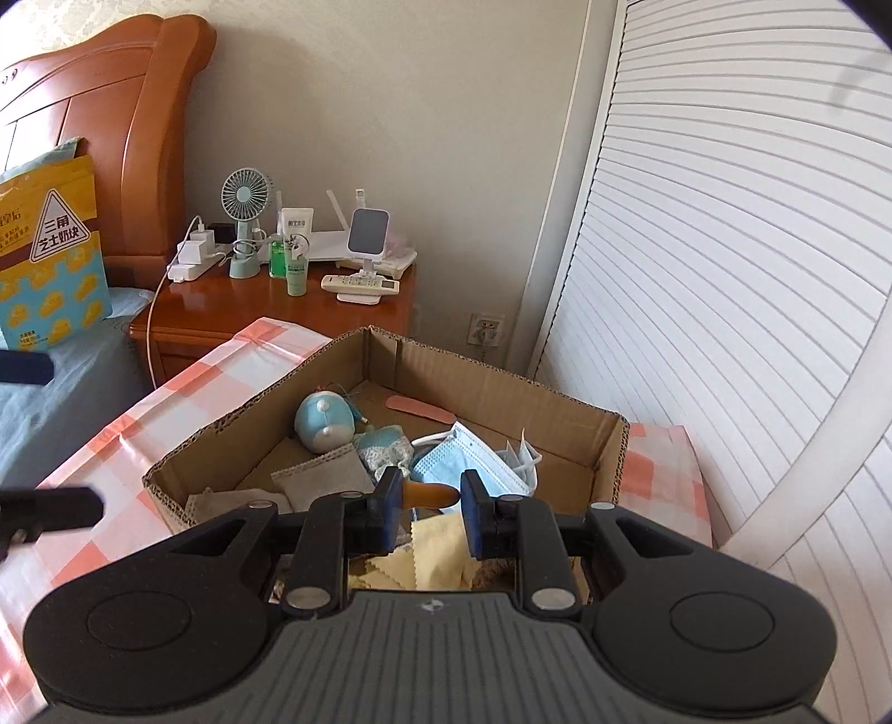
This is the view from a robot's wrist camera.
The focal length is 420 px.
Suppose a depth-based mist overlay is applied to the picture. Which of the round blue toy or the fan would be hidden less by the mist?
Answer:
The round blue toy.
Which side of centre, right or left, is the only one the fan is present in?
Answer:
Left.
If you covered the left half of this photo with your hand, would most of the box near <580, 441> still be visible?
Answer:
Yes.
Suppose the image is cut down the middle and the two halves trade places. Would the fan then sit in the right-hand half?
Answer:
Yes.
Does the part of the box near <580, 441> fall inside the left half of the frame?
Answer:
No.
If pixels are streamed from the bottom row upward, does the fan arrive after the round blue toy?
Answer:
Yes.
